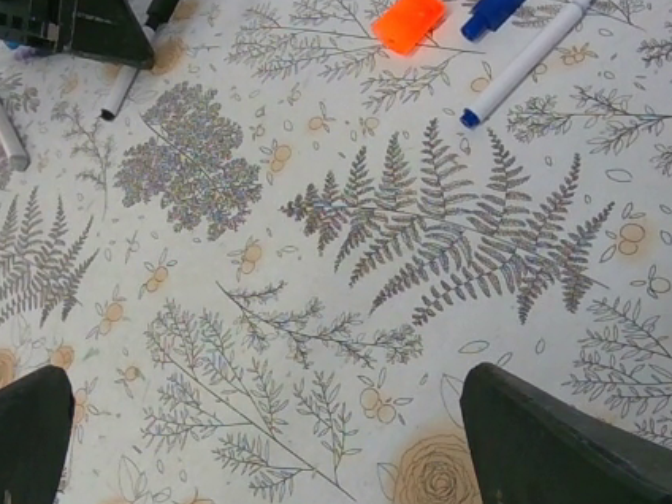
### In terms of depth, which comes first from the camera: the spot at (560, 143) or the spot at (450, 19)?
The spot at (560, 143)

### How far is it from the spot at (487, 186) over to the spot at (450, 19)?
10.3cm

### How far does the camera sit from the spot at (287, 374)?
32.1cm

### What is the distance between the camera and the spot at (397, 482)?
27.9cm

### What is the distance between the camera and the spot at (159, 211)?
40.5cm

